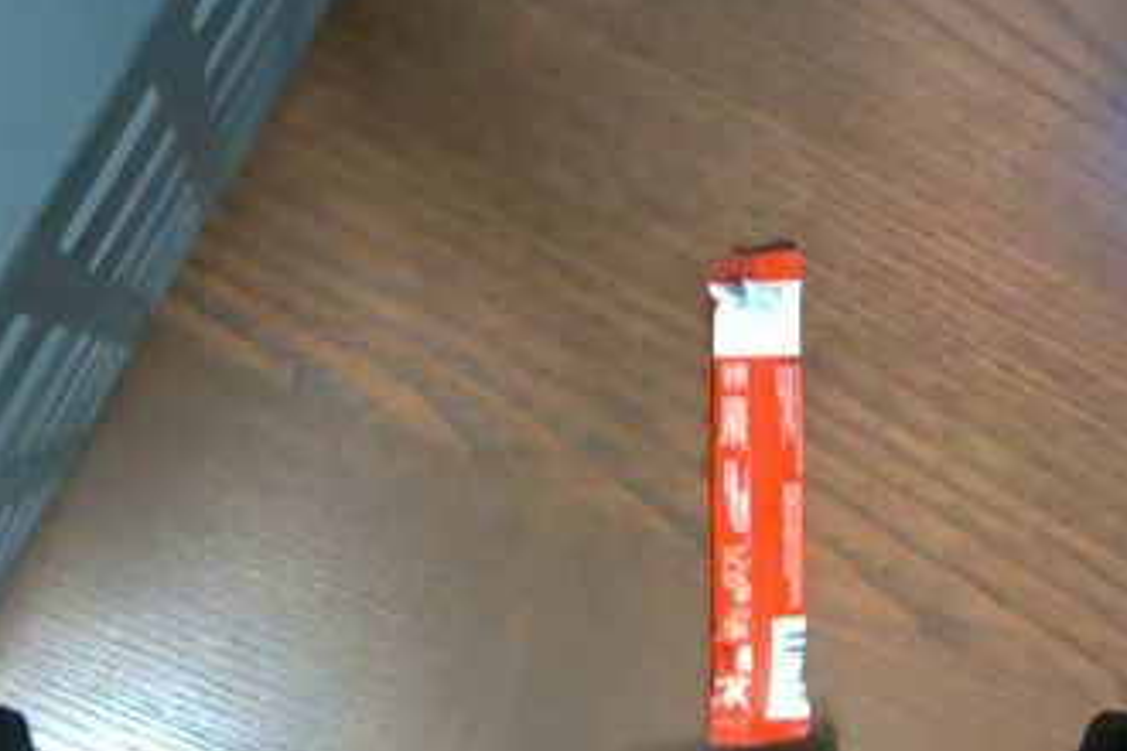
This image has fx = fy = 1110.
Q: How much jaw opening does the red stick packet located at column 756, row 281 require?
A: 0.028 m
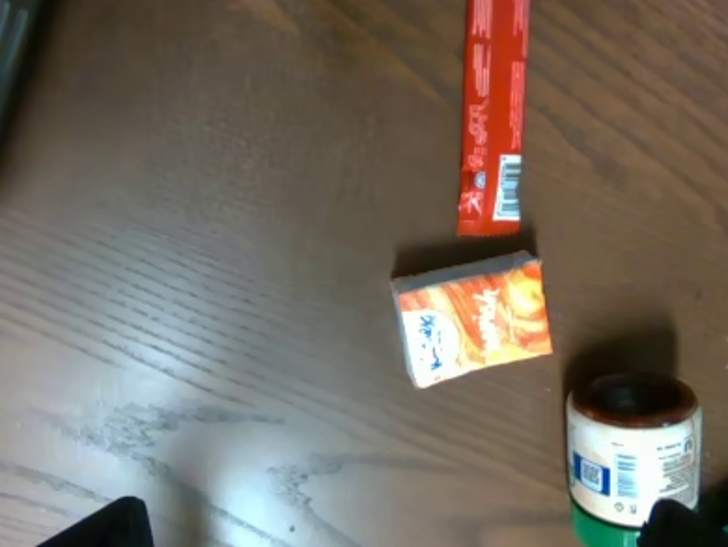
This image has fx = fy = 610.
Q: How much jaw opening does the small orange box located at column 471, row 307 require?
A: 0.071 m
